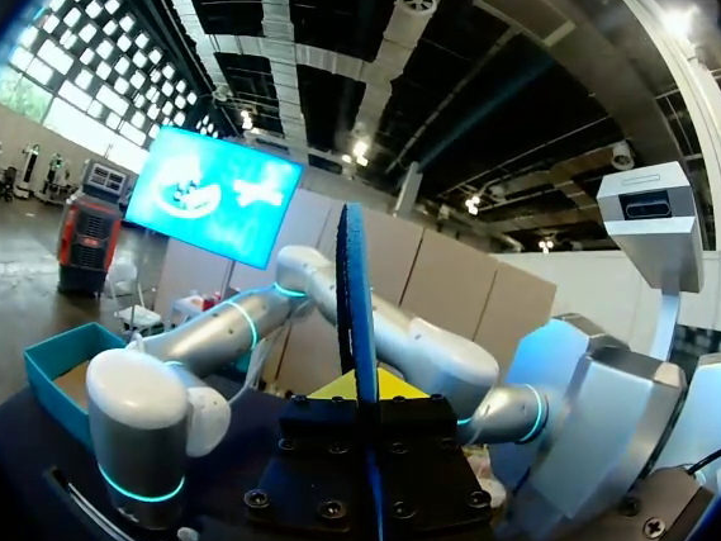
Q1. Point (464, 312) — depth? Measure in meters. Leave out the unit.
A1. 2.258

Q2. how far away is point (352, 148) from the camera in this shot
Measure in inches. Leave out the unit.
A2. 310.5

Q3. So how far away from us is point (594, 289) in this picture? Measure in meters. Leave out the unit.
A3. 1.846

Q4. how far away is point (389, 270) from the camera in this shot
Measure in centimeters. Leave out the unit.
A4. 219.4

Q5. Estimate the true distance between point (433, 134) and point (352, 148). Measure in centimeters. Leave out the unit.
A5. 269.4

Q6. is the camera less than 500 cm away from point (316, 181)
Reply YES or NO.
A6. NO.

